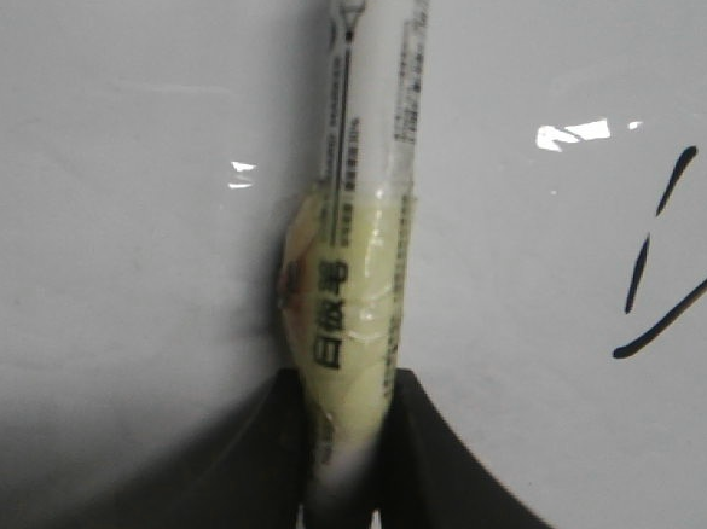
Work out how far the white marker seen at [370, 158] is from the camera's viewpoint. 8.8 cm.
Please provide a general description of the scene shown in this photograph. A white marker with dark printed characters and a yellowish, translucent wrapping is held between dark gripper jaws in front of a pale, glossy surface. Several black strokes appear on the surface to the right, and small bright reflections are visible on it.
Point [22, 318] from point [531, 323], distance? 10.9 cm.
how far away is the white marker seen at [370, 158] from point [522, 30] 6.3 cm.
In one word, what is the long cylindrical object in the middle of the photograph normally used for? Writing
